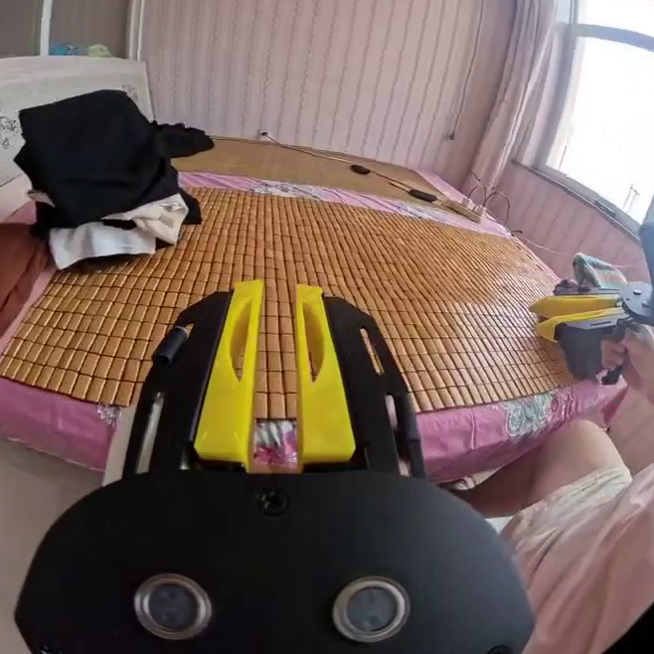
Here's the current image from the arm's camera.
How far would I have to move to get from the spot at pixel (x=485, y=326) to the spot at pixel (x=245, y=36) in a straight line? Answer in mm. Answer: About 2089 millimeters
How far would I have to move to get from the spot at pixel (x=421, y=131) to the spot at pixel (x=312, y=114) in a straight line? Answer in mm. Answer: About 881 millimeters
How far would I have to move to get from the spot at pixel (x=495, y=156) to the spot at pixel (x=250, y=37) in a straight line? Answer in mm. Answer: About 1991 millimeters
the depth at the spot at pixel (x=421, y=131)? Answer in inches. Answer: About 70.3 inches
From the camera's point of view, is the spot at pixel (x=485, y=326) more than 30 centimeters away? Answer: Yes
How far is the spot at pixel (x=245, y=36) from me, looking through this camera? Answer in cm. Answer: About 109.8 centimeters
